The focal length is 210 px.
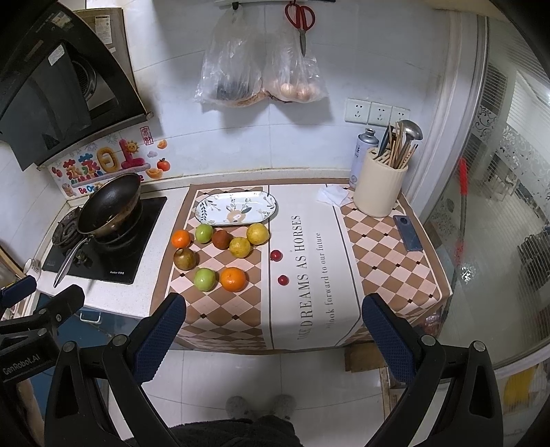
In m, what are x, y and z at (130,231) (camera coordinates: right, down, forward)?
(-0.526, -0.007, 0.651)

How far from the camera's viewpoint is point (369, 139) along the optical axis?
62.3 cm

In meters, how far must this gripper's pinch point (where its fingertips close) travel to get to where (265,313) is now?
0.388

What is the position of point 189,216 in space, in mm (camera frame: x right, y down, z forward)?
(-299, -62, 711)

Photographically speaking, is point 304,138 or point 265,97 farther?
point 304,138

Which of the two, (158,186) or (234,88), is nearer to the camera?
(234,88)

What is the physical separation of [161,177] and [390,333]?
94.0 cm

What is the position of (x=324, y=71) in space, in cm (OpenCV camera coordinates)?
(15.7, -50.2, 50.1)

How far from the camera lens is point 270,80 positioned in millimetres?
491

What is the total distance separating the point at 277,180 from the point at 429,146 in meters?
0.617

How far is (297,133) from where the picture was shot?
0.685 metres

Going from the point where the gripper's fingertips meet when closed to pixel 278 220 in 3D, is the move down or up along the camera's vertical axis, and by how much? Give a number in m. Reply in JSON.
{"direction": "up", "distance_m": 0.077}

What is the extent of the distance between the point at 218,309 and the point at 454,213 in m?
0.885

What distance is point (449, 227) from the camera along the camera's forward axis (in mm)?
631

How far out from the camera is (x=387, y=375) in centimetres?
89.7

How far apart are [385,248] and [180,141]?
798mm

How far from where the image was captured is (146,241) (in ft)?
2.091

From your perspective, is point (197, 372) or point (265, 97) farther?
point (197, 372)

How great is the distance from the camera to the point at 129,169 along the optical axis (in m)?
0.742

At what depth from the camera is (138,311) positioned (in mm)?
476

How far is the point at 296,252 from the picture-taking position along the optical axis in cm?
59.7

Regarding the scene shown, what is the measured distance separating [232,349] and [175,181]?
0.695 meters

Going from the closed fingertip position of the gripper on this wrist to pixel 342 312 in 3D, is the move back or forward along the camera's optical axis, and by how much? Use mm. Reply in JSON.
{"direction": "forward", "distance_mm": 347}

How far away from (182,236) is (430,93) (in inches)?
39.89

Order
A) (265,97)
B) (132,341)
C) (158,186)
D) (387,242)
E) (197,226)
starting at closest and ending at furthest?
(132,341)
(265,97)
(387,242)
(197,226)
(158,186)

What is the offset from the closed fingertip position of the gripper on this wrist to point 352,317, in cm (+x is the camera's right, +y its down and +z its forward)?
(19.3, 17.1, 34.2)

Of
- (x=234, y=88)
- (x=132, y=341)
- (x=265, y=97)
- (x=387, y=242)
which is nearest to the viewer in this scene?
(x=132, y=341)
